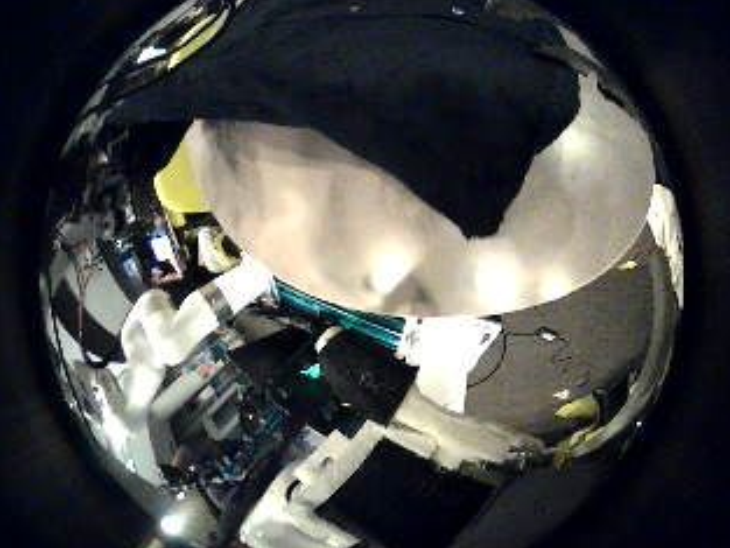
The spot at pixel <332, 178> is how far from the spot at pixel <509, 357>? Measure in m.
The distance is about 1.525 m.

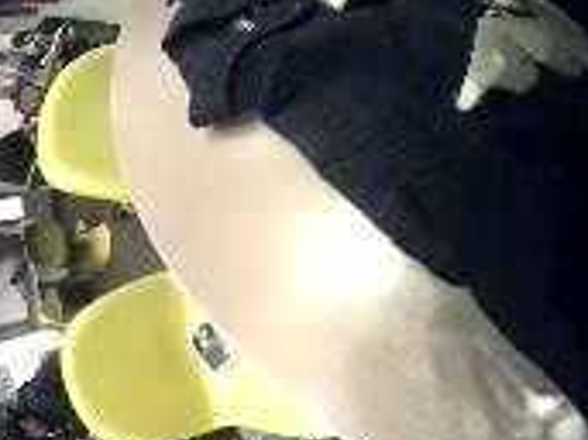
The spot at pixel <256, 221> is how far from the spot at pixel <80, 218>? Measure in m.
The distance is about 3.701 m.

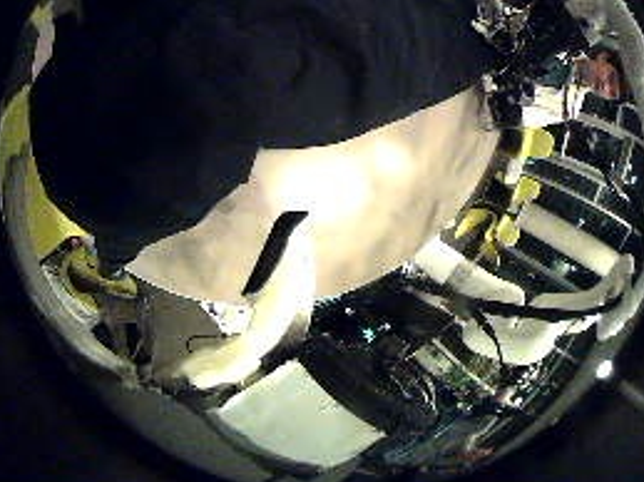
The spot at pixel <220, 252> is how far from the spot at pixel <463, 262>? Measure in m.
The distance is about 0.487 m.

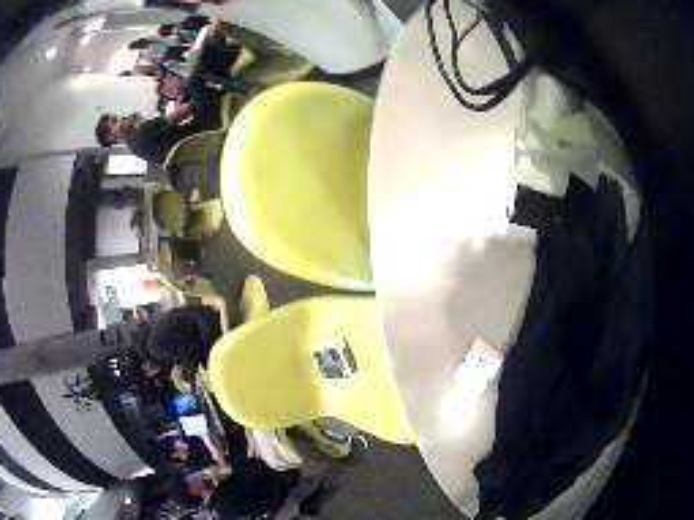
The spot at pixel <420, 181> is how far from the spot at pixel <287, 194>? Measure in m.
The distance is about 0.222 m.

